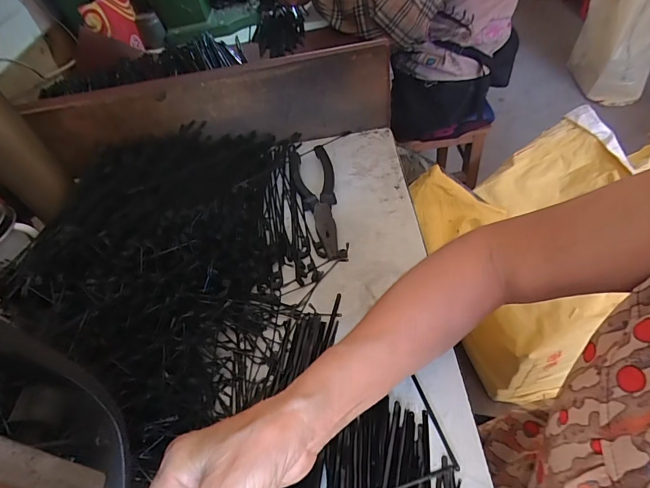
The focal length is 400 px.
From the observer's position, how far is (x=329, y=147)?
0.552 meters

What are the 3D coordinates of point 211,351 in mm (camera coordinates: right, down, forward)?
(-103, 97, 362)

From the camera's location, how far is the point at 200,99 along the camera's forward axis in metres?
0.530

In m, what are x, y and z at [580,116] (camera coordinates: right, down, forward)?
(0.568, -0.283, 0.878)

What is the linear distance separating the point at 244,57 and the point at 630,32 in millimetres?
1538

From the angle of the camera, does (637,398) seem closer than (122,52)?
Yes

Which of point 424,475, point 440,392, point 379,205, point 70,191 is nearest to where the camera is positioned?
point 424,475

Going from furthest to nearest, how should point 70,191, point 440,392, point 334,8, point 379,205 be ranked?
point 334,8, point 70,191, point 379,205, point 440,392

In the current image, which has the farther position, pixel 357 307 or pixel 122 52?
pixel 122 52

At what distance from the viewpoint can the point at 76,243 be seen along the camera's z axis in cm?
41.3

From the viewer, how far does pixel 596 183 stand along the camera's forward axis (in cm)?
88.6

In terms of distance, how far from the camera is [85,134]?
1.835 feet

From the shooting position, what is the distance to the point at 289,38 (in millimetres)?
828

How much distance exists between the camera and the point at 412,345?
28.3 centimetres

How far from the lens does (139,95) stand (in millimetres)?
521

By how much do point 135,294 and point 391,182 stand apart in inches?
12.19

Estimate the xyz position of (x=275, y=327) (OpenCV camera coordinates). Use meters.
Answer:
(-0.047, 0.081, 0.383)

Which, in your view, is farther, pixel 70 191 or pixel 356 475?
pixel 70 191

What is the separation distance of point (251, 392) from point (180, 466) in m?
0.125

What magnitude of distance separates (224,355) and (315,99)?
1.159 feet

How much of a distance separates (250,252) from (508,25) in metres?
0.794

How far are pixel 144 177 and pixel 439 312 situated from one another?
1.260 feet

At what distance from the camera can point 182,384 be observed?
1.129 feet
